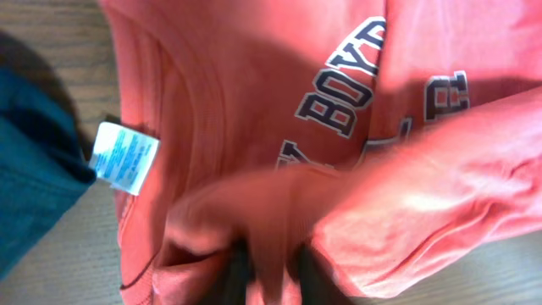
In the camera picture, the vertical way to aim at the fabric @ (269, 84) is up.
The gripper's remaining advance to be level with the fabric @ (269, 84) is 113 mm.
